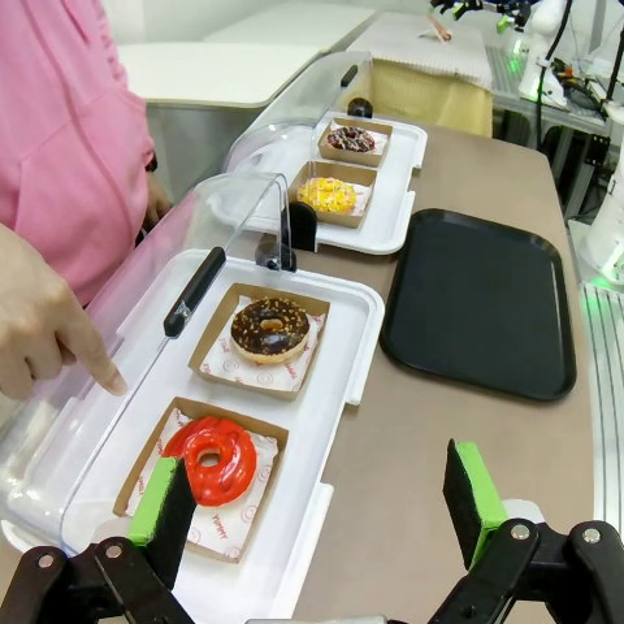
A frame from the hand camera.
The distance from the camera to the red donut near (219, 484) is 16.4 in.
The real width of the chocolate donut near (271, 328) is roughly 3.6 in.
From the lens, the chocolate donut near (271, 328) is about 21.9 in away.
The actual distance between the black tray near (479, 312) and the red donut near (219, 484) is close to 16.3 in.
